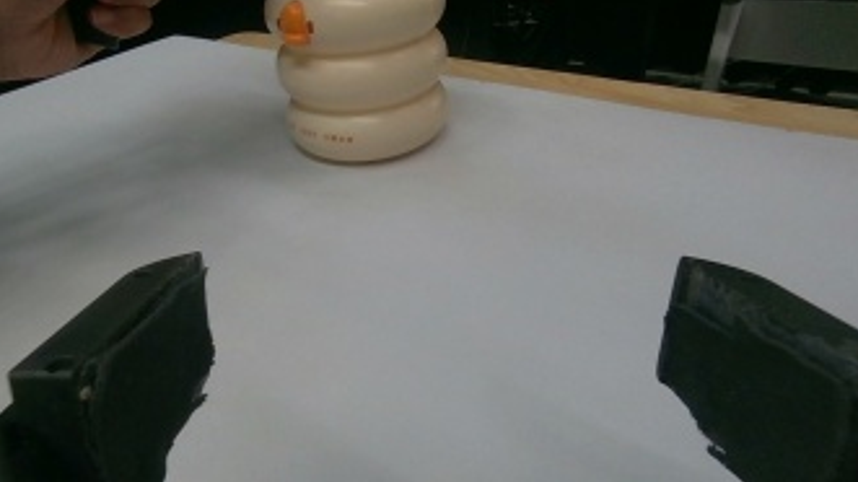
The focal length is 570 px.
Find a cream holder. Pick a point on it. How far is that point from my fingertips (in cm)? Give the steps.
Where the fingertips would meet: at (422, 288), depth ≈ 11.2 cm
Cream holder: at (361, 60), depth ≈ 30.1 cm
Ahead = object depth - fingertip depth = 30.1 - 11.2 = 18.9 cm
Right of the fingertips ≈ -1.7 cm
Down from the fingertips ≈ -11.1 cm
Total distance = sqrt(ahead^2 + right^2 + down^2) = sqrt(18.9^2 + (-1.7)^2 + (-11.1)^2) = 22.0 cm
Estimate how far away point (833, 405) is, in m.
0.061
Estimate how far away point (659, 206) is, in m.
0.274
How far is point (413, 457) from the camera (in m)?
0.175
